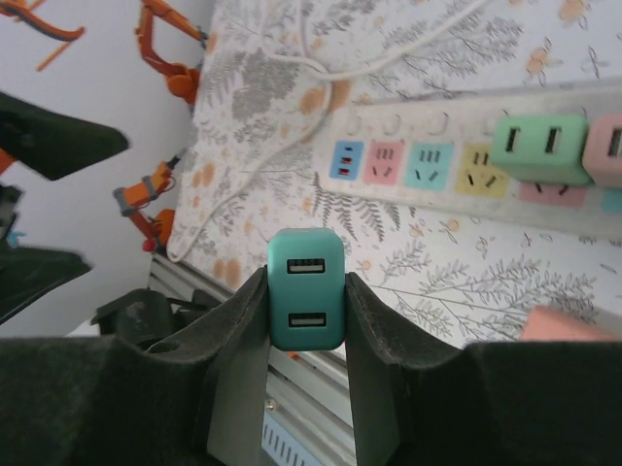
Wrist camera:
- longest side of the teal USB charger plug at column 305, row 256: 4.0 centimeters
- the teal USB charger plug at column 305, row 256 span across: 2.5 centimeters
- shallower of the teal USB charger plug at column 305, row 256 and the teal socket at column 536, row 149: the teal USB charger plug
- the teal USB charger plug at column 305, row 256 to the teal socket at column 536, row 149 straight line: 13.0 centimeters
